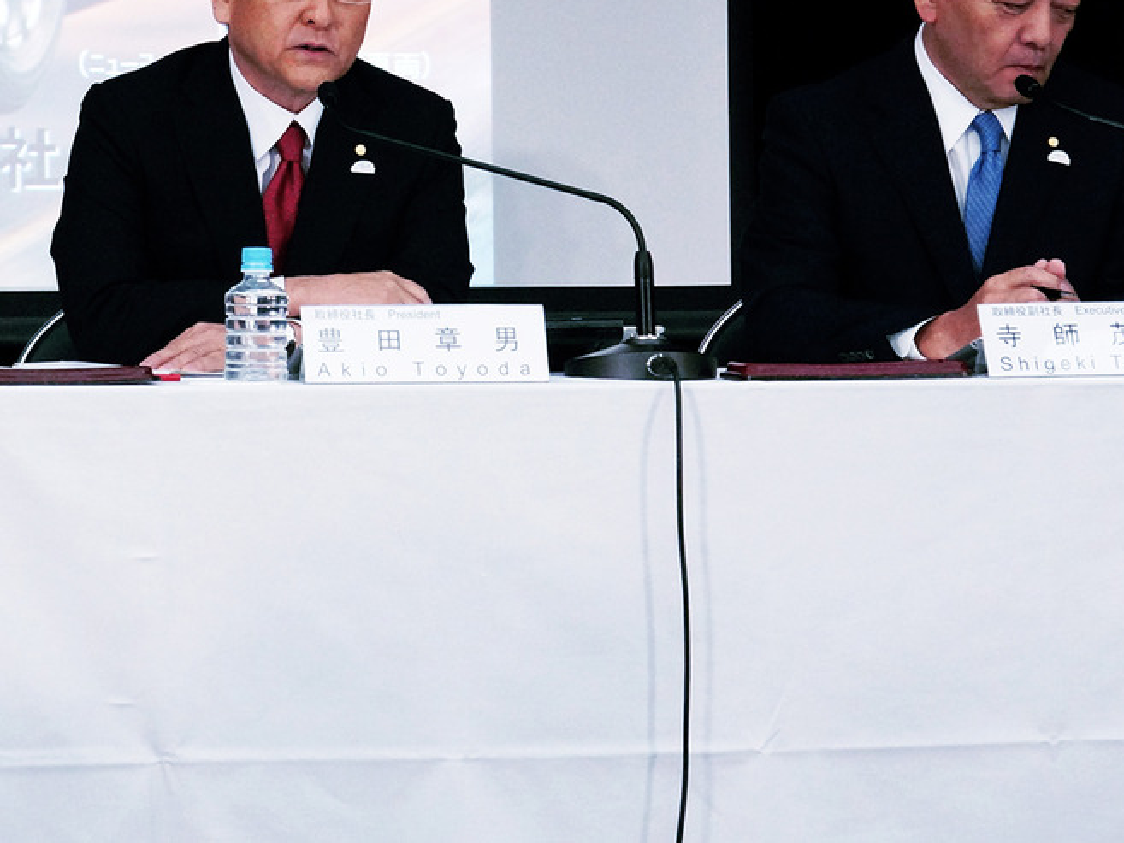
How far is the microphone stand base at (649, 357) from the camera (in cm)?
767.4
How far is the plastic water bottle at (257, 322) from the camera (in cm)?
778.4
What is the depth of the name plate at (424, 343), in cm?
764.8
